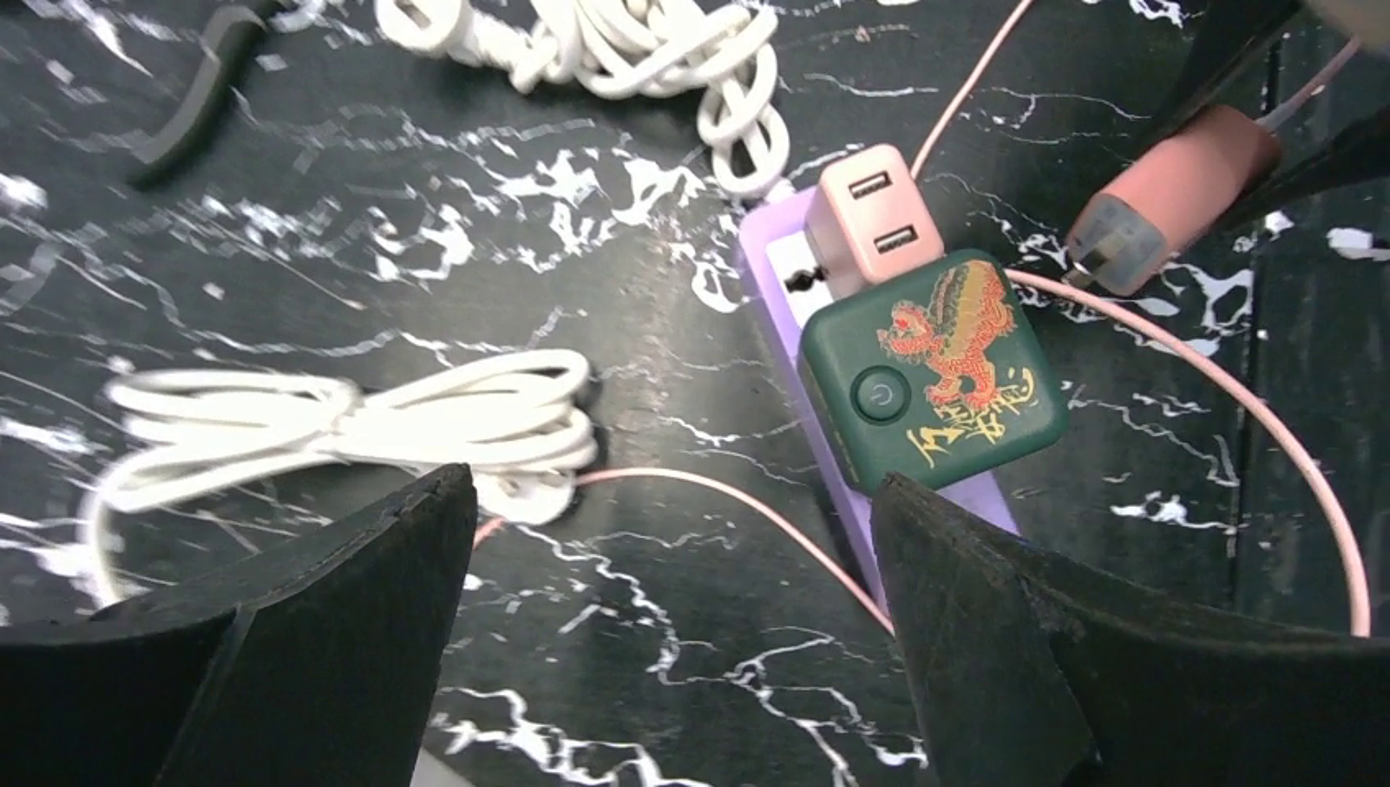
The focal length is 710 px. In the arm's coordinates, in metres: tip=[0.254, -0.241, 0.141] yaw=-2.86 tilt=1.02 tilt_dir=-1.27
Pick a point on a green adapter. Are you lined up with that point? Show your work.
Green adapter: pixel (928, 381)
Where the gripper would land if lowered vertically: (686, 491)
Error right in the image ≈ 0.065 m
Error up in the image ≈ 0.027 m
Image right, in the arm's axes = (cos(yaw), sin(yaw)) = (cos(-2.86), sin(-2.86)) = (-0.961, -0.278)
Image up, in the arm's axes = (-sin(yaw), cos(yaw)) = (0.278, -0.961)
Move = error right * image right + error up * image up = 0.065 * (-0.961, -0.278) + 0.027 * (0.278, -0.961) = (-0.055, -0.044) m
Goal = tip + move = (0.254, -0.241) + (-0.055, -0.044) = (0.199, -0.285) m
Length of the move = sqrt((-0.055)^2 + (-0.044)^2) = 0.070 m
Lined up (within 0.02 m)? 0.070 >= 0.02, so no
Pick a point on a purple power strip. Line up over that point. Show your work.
Purple power strip: pixel (774, 222)
Where the gripper would land if lowered vertically: (686, 491)
Error right in the image ≈ 0.033 m
Error up in the image ≈ 0.095 m
Image right, in the arm's axes = (cos(yaw), sin(yaw)) = (cos(-2.86), sin(-2.86)) = (-0.961, -0.278)
Image up, in the arm's axes = (-sin(yaw), cos(yaw)) = (0.278, -0.961)
Move = error right * image right + error up * image up = 0.033 * (-0.961, -0.278) + 0.095 * (0.278, -0.961) = (-0.005, -0.100) m
Goal = tip + move = (0.254, -0.241) + (-0.005, -0.100) = (0.249, -0.341) m
Length of the move = sqrt((-0.005)^2 + (-0.100)^2) = 0.100 m
Lined up before the move (within 0.02 m)? 0.100 >= 0.02, so no
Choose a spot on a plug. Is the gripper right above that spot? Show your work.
Plug: pixel (871, 228)
Where the gripper would land if lowered vertically: (686, 491)
Error right in the image ≈ 0.056 m
Error up in the image ≈ 0.074 m
Image right, in the arm's axes = (cos(yaw), sin(yaw)) = (cos(-2.86), sin(-2.86)) = (-0.961, -0.278)
Image up, in the arm's axes = (-sin(yaw), cos(yaw)) = (0.278, -0.961)
Move = error right * image right + error up * image up = 0.056 * (-0.961, -0.278) + 0.074 * (0.278, -0.961) = (-0.033, -0.087) m
Goal = tip + move = (0.254, -0.241) + (-0.033, -0.087) = (0.221, -0.328) m
Length of the move = sqrt((-0.033)^2 + (-0.087)^2) = 0.093 m
Lined up (within 0.02 m)? 0.093 >= 0.02, so no
